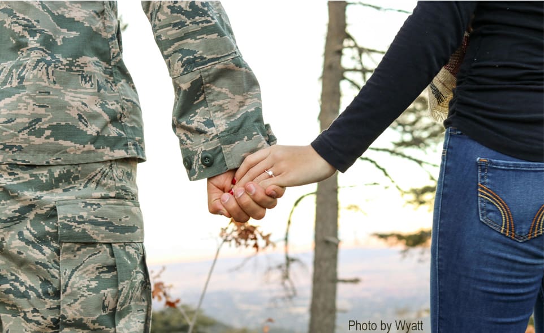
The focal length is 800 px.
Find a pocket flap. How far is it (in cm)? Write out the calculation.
Location: (99, 221)
Edge pixels: (59, 219), (142, 222)
Size in the image = sqrt((142 - 59)^2 + (222 - 219)^2) = 83 px
Real size: about 13.5 cm
Depth = focal length * real size / size in the image = 800 * 13.5 / 83 = 130.1 cm
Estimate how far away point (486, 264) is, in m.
1.15
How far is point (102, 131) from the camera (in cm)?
130.7
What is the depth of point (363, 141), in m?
1.22
